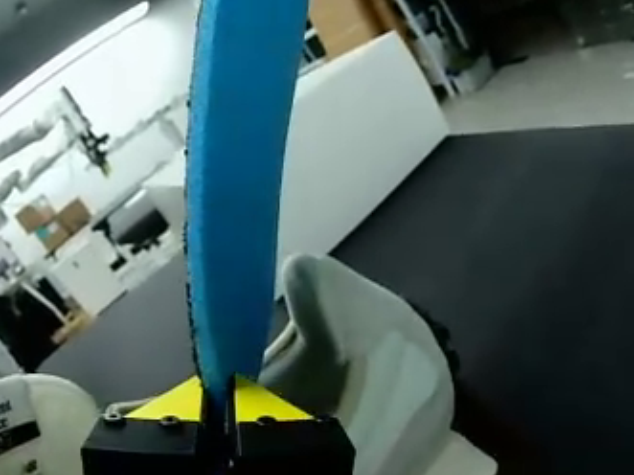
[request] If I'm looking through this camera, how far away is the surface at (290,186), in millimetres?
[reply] Approx. 375 mm
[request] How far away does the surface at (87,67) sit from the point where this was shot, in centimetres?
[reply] Approx. 376.8 cm
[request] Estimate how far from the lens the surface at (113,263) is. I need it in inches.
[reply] Approx. 138.5 in
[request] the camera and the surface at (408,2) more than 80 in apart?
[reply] Yes
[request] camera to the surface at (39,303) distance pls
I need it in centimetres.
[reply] Approx. 351.2 cm
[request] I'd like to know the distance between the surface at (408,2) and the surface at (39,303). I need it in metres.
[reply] Approx. 4.592 m
